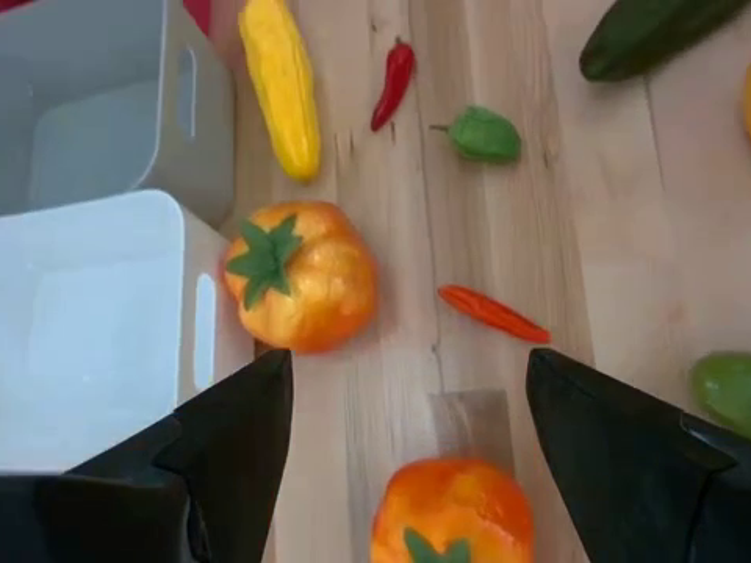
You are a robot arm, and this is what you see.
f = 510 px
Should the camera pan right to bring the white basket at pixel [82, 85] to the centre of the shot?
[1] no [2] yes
1

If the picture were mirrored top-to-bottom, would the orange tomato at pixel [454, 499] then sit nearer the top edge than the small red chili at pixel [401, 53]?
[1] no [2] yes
2

